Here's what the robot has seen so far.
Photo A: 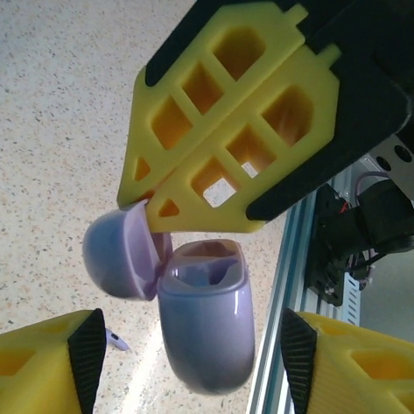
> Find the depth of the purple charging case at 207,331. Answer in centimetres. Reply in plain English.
Its depth is about 7.4 cm.
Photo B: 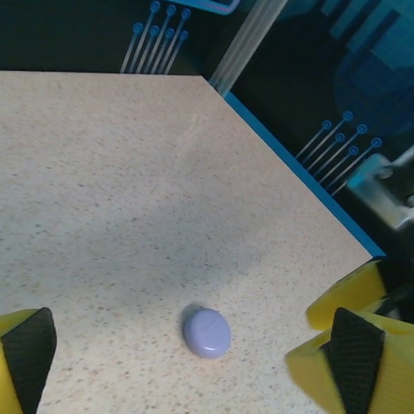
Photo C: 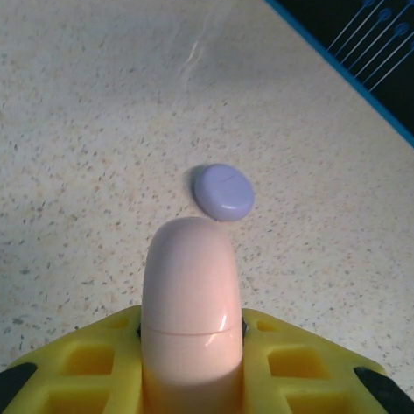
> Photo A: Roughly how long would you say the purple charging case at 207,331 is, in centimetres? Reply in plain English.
About 3.9 cm.
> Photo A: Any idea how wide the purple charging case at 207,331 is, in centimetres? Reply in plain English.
Probably around 2.2 cm.
